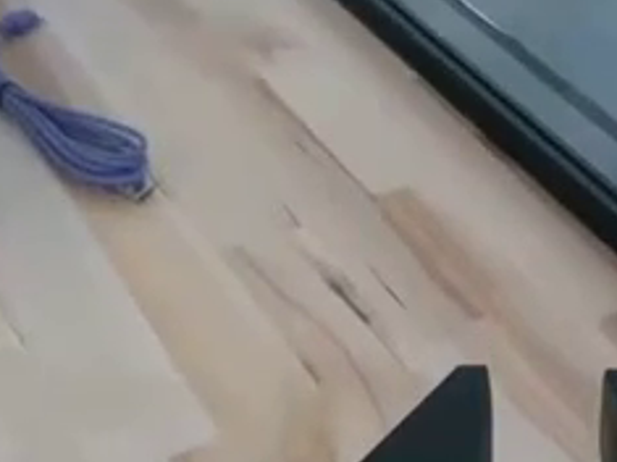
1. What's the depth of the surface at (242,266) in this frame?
Somewhere near 15.5 in.
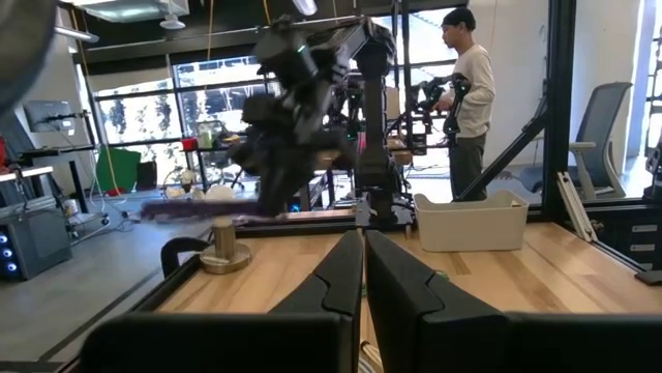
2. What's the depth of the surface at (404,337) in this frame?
Somewhere near 2.6 in.
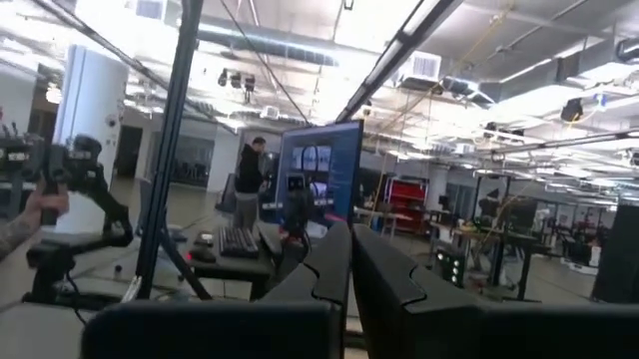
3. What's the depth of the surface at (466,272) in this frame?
Somewhere near 176.5 in.
